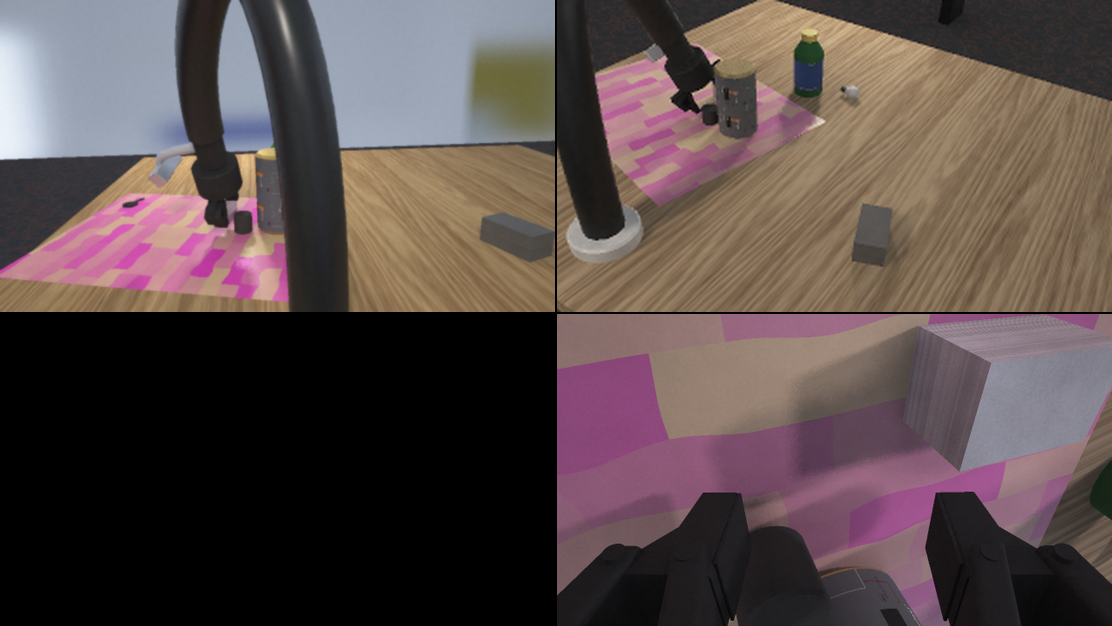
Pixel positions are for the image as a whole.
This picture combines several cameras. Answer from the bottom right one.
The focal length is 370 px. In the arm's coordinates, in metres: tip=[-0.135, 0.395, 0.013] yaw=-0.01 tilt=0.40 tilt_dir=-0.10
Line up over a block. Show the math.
Block: pixel (1005, 386)
Spot straight below the gripper: (810, 473)
Error right in the picture ≈ 0.042 m
Error up in the picture ≈ 0.035 m
Picture right, in the arm's axes = (cos(yaw), sin(yaw)) = (cos(-0.01), sin(-0.01)) = (1.000, -0.010)
Picture up, in the arm's axes = (-sin(yaw), cos(yaw)) = (0.010, 1.000)
Move = error right × picture right + error up × picture up = 0.042 × (1.000, -0.010) + 0.035 × (0.010, 1.000) = (0.042, 0.035) m
Goal = tip + move = (-0.135, 0.395) + (0.042, 0.035) = (-0.093, 0.430) m
Distance to move = √(0.042² + 0.035²) = 0.055 m
Lined up to begin with (within 0.02 m)? 0.055 ≥ 0.02, so no
